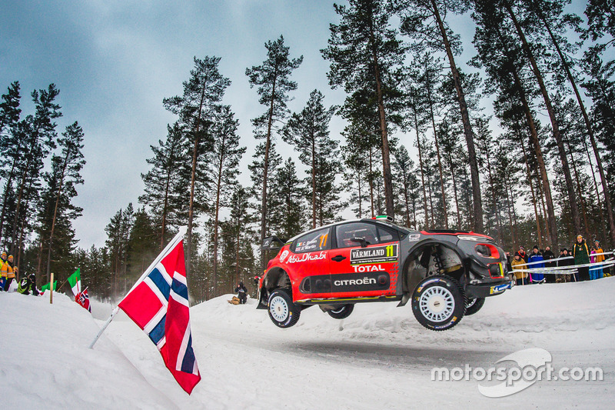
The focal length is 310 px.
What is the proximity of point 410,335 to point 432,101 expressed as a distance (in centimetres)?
2051

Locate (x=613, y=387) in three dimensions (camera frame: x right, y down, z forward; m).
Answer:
(3.45, 2.05, 3.52)

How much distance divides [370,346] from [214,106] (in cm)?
2034

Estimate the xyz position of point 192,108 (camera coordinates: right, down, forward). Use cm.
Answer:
(-805, -673, 2184)

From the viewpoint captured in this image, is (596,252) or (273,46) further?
(273,46)

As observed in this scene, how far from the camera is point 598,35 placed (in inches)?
563

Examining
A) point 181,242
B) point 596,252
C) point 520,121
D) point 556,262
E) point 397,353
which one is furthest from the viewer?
point 520,121

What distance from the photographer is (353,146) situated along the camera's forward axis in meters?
23.0

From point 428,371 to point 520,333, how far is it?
334 cm

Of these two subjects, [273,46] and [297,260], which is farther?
[273,46]

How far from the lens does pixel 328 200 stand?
29156 millimetres

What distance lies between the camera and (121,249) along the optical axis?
50.1m

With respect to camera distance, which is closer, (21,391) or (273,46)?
(21,391)

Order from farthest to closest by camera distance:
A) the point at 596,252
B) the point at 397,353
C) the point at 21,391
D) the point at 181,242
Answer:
1. the point at 596,252
2. the point at 397,353
3. the point at 181,242
4. the point at 21,391

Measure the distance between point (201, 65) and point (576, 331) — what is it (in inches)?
952

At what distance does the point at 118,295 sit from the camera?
167ft

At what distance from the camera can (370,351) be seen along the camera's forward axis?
6.26 m

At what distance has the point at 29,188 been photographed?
28469 mm

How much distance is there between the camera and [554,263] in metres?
13.4

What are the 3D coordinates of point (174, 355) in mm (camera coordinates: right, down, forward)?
(-1279, 1438, 2992)

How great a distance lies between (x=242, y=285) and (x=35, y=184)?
24.9 meters

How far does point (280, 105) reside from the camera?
20.1 metres

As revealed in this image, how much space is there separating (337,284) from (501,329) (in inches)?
159
